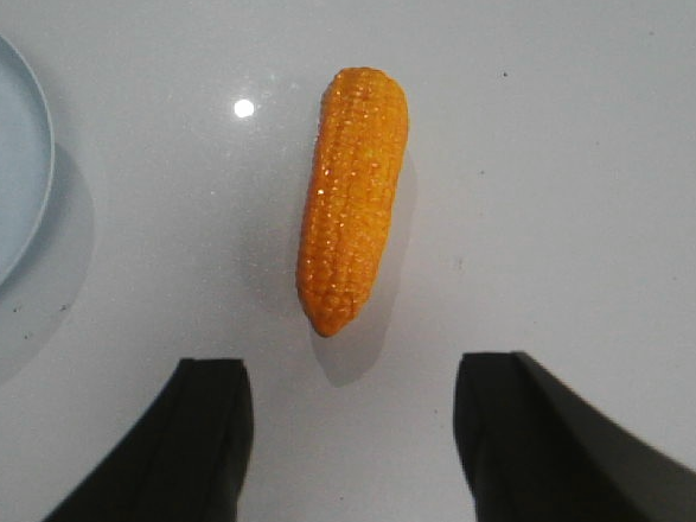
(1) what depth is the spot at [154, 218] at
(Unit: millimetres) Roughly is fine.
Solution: 304 mm
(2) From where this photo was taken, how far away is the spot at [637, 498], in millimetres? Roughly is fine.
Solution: 69 mm
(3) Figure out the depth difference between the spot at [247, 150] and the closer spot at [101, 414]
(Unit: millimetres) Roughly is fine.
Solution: 43 mm
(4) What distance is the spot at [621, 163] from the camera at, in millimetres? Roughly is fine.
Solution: 322 mm
